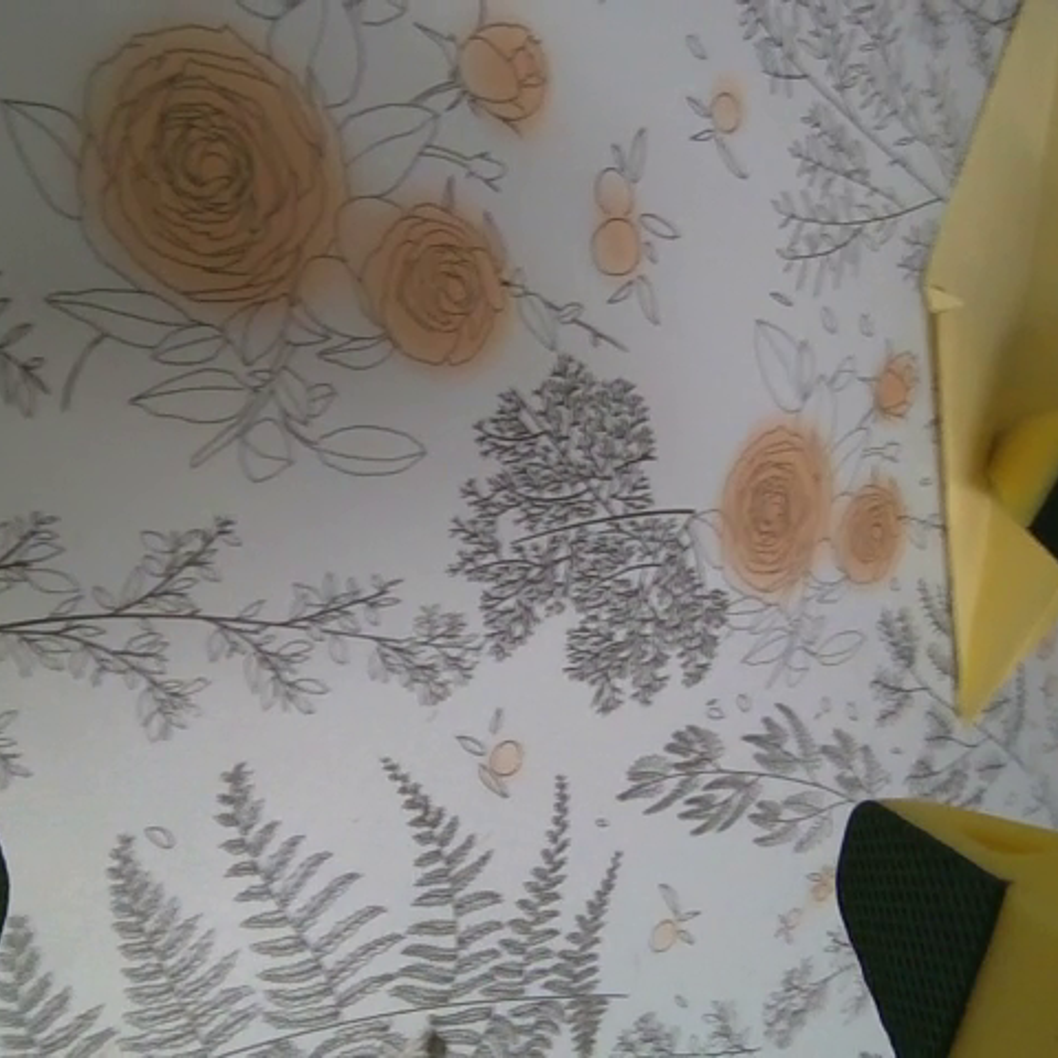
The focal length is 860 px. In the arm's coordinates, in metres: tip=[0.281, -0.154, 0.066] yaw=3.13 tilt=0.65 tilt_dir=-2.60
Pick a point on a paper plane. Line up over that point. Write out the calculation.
Paper plane: pixel (1012, 287)
Going straight down, the gripper lands at: (237, 712)
Error right in the image ≈ 0.233 m
Error up in the image ≈ 0.081 m
Image right, in the arm's axes = (cos(yaw), sin(yaw)) = (cos(3.13), sin(3.13)) = (-1.000, 0.012)
Image up, in the arm's axes = (-sin(yaw), cos(yaw)) = (-0.012, -1.000)
Move = error right × image right + error up × image up = 0.233 × (-1.000, 0.012) + 0.081 × (-0.012, -1.000) = (-0.234, -0.078) m
Goal = tip + move = (0.281, -0.154) + (-0.234, -0.078) = (0.047, -0.232) m
Length of the move = √((-0.234)² + (-0.078)²) = 0.247 m
Lined up before the move (within 0.02 m)? 0.247 ≥ 0.02, so no
